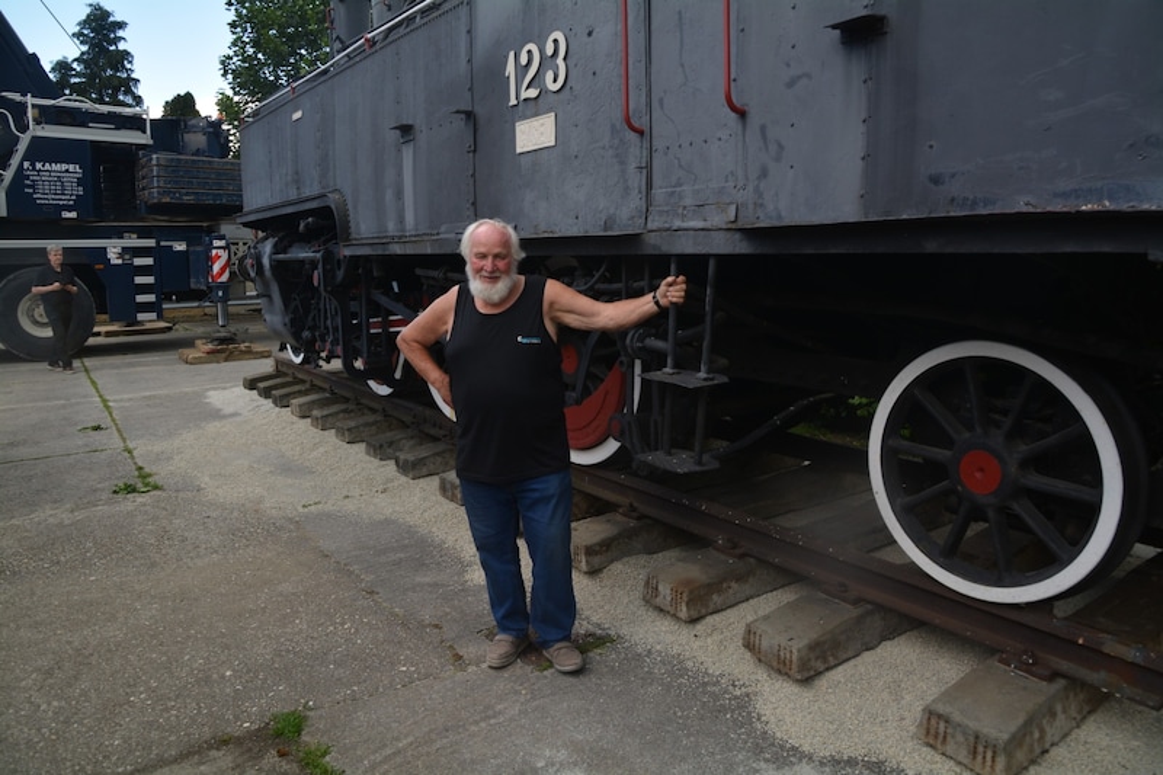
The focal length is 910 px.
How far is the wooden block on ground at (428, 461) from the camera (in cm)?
584.4
